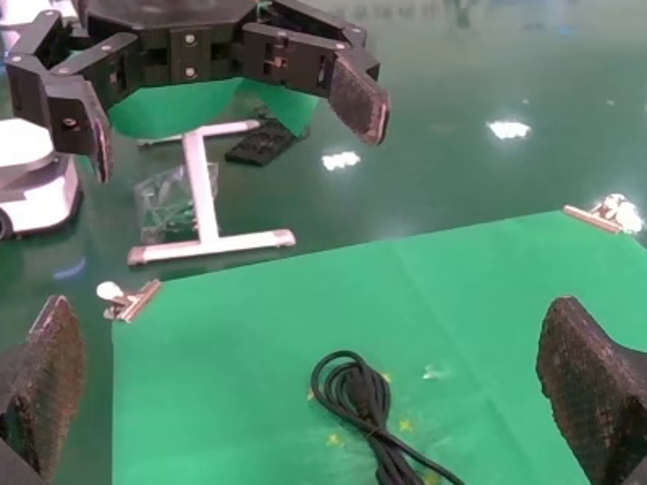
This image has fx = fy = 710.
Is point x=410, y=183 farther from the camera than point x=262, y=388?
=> Yep
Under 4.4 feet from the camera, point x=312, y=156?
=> Nope
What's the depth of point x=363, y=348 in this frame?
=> Somewhere near 2.3 feet.
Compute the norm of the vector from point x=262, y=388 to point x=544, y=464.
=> That's roughly 0.8 feet.
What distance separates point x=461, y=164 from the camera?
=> Looks like 8.3 feet.
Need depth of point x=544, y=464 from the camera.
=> 1.9 feet.
